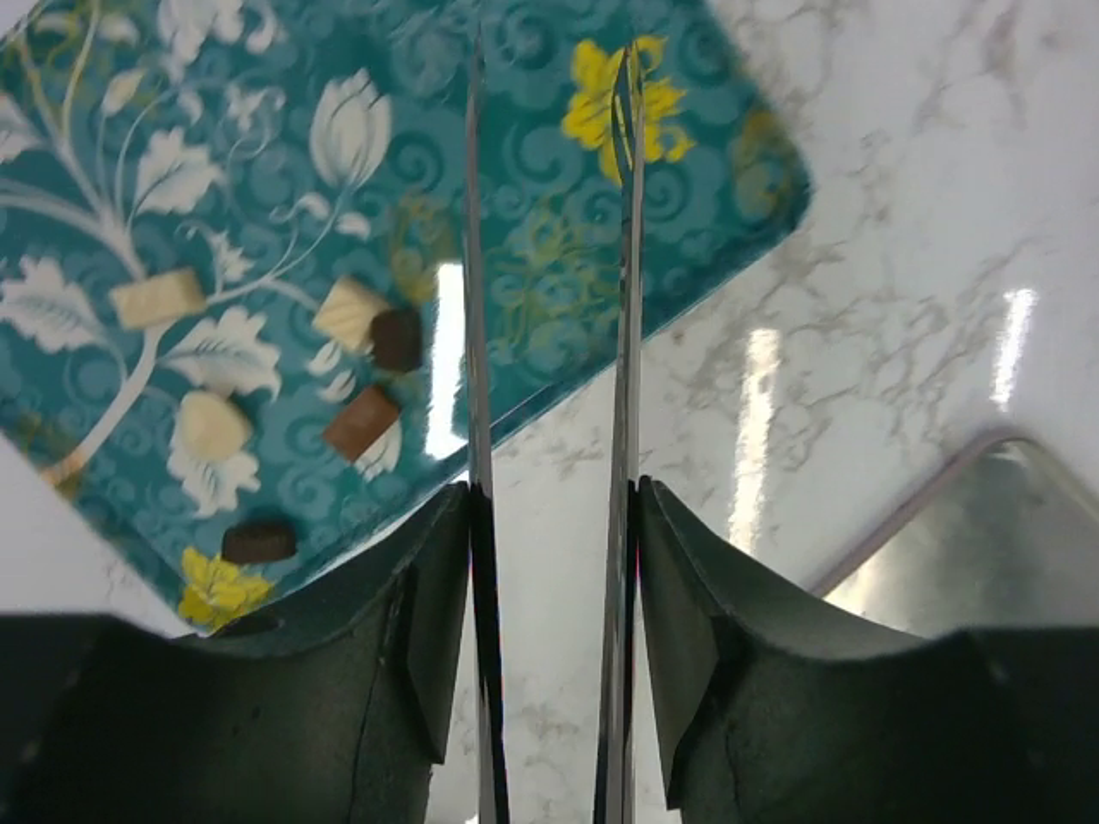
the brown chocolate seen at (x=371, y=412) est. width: 2.1cm.
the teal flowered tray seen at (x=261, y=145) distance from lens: 30.1cm.
